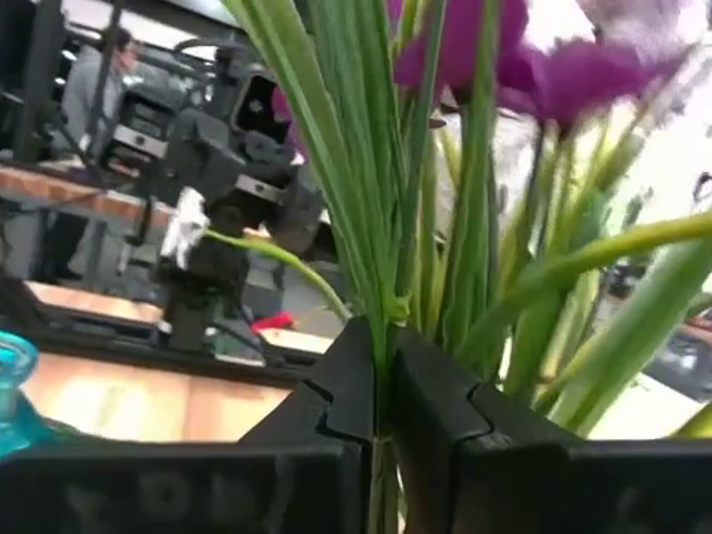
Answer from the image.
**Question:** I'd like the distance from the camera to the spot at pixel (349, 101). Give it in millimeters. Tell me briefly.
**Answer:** The spot at pixel (349, 101) appears at a camera distance of 92 mm.

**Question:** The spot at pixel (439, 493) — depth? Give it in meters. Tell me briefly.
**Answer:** The spot at pixel (439, 493) has a depth from the camera of 0.065 m.

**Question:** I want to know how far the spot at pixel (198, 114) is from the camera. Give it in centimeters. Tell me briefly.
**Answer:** From the viewpoint of this photo, the spot at pixel (198, 114) is 29.7 cm away.

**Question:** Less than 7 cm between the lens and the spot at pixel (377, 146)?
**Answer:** No

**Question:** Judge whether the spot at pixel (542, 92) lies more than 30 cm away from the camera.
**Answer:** No

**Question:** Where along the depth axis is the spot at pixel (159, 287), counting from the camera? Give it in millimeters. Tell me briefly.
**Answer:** The spot at pixel (159, 287) lies at roughly 474 mm from the camera.

